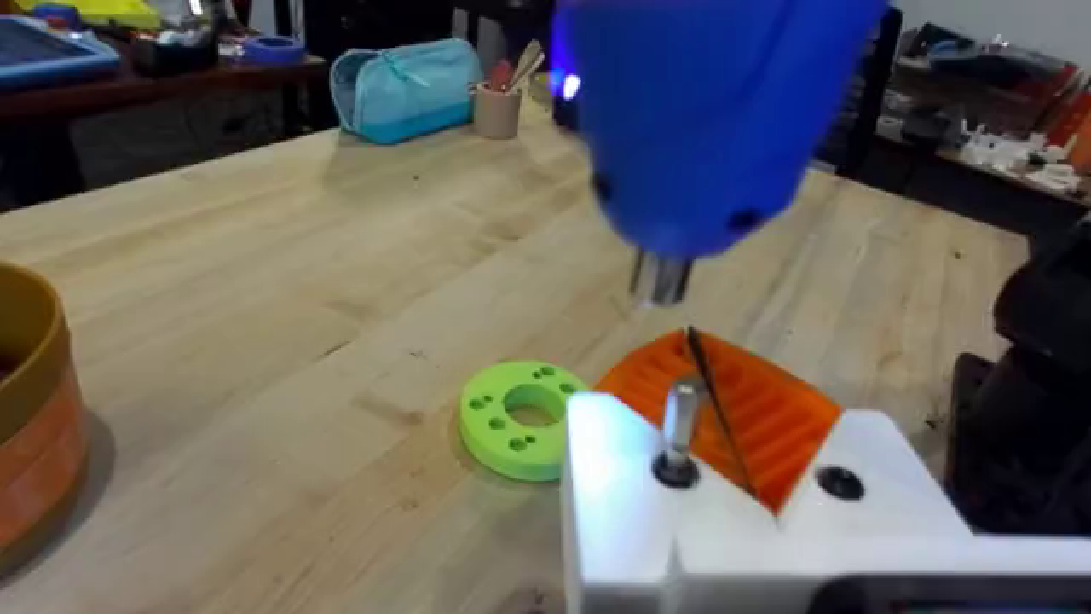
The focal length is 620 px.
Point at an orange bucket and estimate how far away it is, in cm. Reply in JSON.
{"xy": [26, 425], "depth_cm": 26.2}
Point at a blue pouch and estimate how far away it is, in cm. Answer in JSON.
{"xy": [409, 86], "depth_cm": 72.8}
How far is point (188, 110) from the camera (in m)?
2.635
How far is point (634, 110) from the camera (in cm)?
8.6
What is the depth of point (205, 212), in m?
0.554
